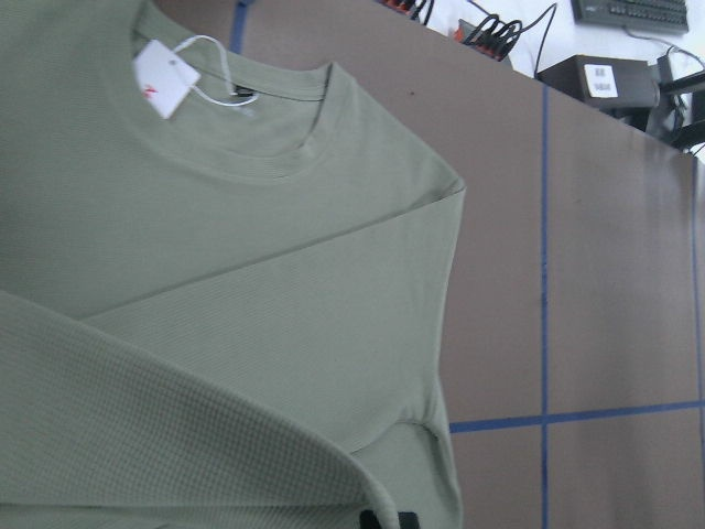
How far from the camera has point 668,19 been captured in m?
1.056

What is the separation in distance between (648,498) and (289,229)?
62.4 cm

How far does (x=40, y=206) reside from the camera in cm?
32.1

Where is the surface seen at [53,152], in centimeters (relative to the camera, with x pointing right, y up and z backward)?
(-19.3, 7.4, -32.9)

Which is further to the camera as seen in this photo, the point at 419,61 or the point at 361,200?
the point at 419,61

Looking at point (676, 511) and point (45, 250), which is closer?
point (45, 250)

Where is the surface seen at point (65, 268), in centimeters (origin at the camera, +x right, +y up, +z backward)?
(-18.3, -0.1, -32.5)

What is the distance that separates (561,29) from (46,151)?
0.827 metres

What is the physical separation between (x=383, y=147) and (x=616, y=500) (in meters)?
0.531

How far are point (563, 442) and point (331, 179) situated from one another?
1.346ft

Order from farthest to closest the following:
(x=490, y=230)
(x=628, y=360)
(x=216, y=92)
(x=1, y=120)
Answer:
(x=628, y=360) > (x=490, y=230) > (x=216, y=92) > (x=1, y=120)

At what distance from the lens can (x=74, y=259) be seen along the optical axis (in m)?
0.328

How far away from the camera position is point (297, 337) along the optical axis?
41.2cm

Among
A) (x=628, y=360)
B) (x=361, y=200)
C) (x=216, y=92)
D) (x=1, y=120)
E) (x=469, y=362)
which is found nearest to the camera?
(x=1, y=120)

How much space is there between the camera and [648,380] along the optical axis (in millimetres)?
717

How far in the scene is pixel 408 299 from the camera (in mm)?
481

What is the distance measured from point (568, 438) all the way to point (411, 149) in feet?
1.256

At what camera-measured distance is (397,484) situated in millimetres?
450

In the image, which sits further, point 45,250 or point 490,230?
point 490,230

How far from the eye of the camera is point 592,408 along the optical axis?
633 mm

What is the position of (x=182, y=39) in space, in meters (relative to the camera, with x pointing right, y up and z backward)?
(-0.128, 0.172, -0.385)

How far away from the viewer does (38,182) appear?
32.2 centimetres

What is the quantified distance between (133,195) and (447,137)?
1.060 feet
